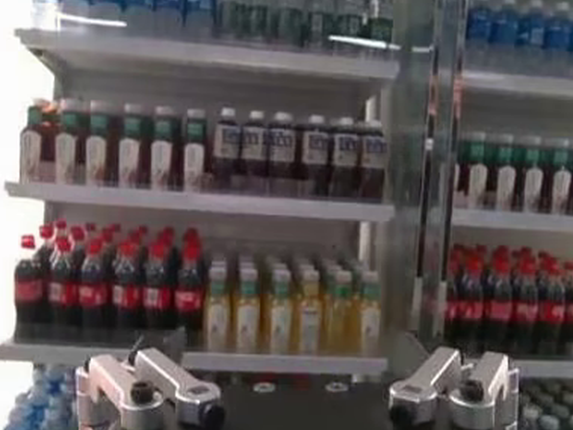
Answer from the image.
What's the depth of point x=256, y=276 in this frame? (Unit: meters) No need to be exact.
1.15 meters

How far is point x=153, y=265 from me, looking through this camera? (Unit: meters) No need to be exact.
1.10 meters

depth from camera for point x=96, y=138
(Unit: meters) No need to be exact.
1.08 meters

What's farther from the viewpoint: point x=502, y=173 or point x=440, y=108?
point x=502, y=173

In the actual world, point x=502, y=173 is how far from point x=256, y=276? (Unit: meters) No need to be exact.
0.66 meters

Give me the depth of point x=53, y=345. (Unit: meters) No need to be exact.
1.05 meters

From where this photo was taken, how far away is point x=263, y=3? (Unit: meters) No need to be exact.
1.17 meters

